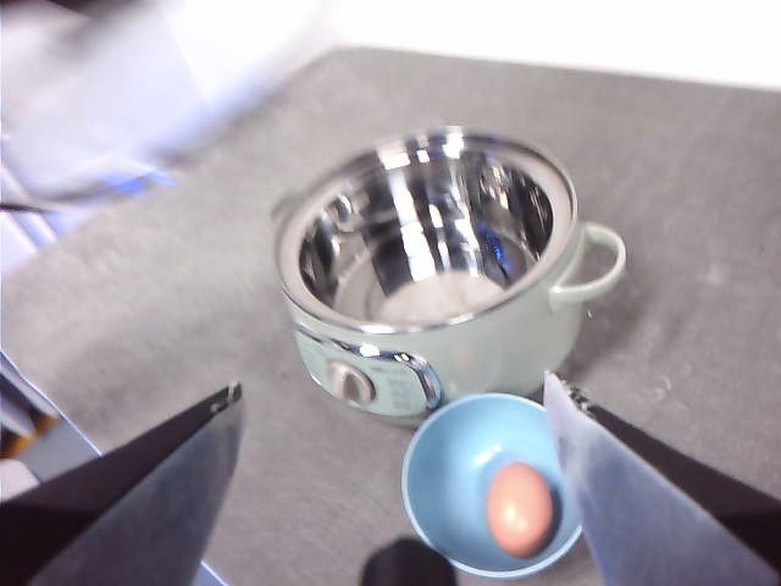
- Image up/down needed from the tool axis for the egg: down
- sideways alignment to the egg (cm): right by 8
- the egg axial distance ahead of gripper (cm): 17
